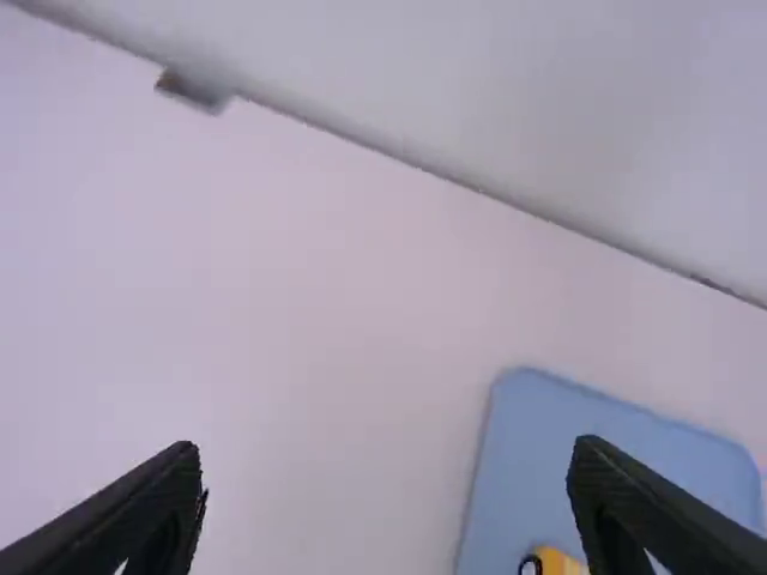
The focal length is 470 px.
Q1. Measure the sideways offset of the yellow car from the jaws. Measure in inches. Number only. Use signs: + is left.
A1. -4.7

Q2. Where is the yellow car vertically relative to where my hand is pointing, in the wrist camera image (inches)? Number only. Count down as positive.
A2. 10.2

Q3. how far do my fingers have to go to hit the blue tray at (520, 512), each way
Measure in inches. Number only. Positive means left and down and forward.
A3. (-4.3, 10.0, 7.7)

